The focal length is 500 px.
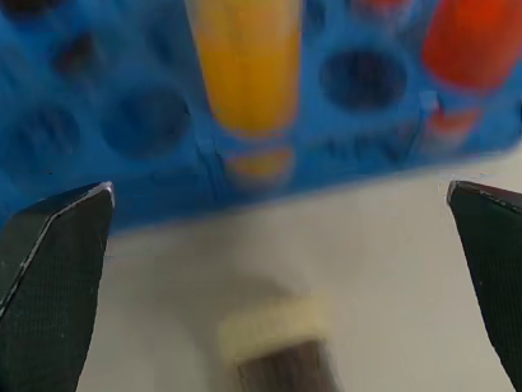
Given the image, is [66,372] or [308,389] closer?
[66,372]

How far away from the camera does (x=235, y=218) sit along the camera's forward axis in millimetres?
198

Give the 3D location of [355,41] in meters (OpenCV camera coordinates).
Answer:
(0.033, -0.054, 0.174)

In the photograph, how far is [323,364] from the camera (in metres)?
0.151

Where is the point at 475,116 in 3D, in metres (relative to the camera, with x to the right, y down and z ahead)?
(0.076, -0.028, 0.179)

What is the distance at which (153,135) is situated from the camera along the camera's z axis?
171mm

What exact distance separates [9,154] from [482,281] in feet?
0.483

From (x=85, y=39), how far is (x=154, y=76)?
0.114 feet

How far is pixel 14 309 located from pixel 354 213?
152 mm

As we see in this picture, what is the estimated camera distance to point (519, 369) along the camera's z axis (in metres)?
0.082

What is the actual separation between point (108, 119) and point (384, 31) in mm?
101

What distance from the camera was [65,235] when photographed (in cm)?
7.6

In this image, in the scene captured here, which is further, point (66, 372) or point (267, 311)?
point (267, 311)

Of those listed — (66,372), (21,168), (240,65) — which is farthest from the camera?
(21,168)

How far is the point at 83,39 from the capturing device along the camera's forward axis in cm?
18.3

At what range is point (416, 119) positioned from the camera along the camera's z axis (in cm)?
16.3

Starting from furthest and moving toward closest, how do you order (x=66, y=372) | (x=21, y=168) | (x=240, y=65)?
(x=21, y=168) → (x=240, y=65) → (x=66, y=372)

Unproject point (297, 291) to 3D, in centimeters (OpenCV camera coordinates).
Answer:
(1.3, 3.4, 18.4)

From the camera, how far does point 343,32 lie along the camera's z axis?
6.94 inches

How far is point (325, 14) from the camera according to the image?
181 millimetres

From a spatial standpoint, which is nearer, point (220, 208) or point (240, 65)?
point (240, 65)

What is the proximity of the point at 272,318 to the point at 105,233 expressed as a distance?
0.074 metres
